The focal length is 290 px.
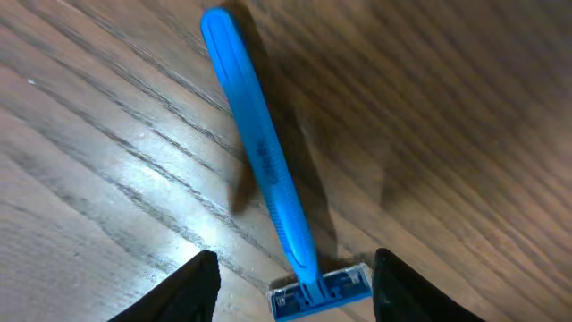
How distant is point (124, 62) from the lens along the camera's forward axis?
91 mm

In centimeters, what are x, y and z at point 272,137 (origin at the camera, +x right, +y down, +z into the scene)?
(-0.5, -0.7, 8.8)

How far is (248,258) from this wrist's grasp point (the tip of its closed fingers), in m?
0.029

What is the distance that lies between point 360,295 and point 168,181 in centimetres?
8.6

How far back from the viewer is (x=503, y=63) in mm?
98

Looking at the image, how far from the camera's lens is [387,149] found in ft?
0.349

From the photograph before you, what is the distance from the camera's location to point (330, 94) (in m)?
0.098

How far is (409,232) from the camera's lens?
120mm

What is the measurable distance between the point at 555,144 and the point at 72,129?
0.176m

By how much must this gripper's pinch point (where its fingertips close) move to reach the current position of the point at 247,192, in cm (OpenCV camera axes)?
(-1.4, -2.2, 1.4)

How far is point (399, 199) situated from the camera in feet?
0.374

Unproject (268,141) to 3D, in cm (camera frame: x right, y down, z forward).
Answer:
(-0.6, -0.6, 8.7)

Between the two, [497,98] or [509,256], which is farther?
[509,256]

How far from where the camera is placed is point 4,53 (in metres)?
0.089

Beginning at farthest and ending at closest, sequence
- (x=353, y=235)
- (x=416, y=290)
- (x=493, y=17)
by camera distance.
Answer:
1. (x=353, y=235)
2. (x=493, y=17)
3. (x=416, y=290)

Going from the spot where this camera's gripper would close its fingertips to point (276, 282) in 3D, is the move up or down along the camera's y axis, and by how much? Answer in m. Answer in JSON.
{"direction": "down", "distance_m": 0.018}

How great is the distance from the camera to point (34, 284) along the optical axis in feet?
0.385

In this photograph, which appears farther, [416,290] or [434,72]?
[434,72]

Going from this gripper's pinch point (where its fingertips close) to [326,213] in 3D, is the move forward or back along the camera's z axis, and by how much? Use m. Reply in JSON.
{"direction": "forward", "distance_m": 0.019}

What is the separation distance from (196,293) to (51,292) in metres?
0.088

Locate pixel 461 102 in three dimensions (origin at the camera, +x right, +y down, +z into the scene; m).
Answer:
(0.061, -0.021, 0.102)

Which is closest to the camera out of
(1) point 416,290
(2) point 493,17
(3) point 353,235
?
(1) point 416,290

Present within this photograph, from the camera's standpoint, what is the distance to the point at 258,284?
124mm

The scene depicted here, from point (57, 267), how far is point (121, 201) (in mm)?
42

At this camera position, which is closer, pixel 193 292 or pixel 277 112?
pixel 193 292

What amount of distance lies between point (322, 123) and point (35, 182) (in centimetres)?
10.5

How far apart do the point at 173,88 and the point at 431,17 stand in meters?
0.086
